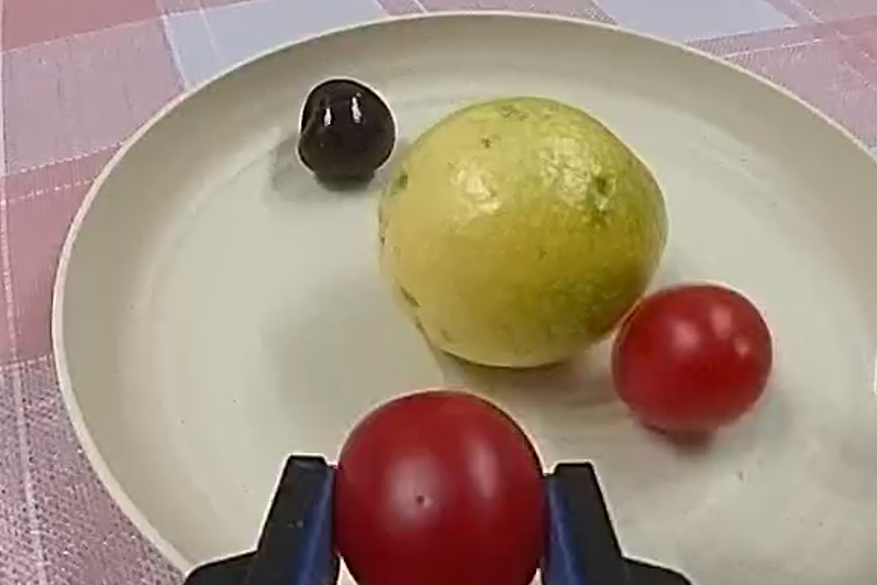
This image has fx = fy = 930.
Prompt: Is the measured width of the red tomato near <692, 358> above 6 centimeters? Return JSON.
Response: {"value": false}

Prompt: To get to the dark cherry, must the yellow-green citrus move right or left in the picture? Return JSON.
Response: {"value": "left"}

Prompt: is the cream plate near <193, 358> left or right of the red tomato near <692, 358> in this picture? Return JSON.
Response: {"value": "left"}

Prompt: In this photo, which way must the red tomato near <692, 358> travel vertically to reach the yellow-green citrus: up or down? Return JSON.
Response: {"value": "up"}

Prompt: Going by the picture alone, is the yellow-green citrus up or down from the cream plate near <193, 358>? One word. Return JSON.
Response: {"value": "up"}

